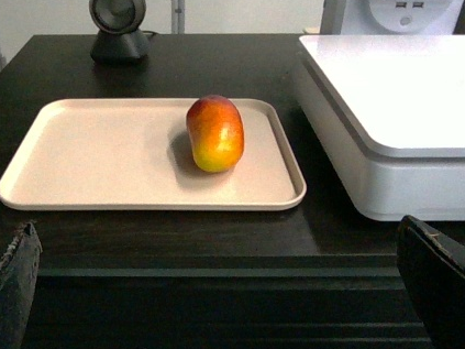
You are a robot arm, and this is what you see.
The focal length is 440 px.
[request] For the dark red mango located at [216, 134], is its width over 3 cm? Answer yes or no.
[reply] Yes.
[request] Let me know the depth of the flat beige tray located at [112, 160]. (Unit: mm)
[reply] 495
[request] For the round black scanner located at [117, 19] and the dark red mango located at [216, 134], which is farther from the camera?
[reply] round black scanner
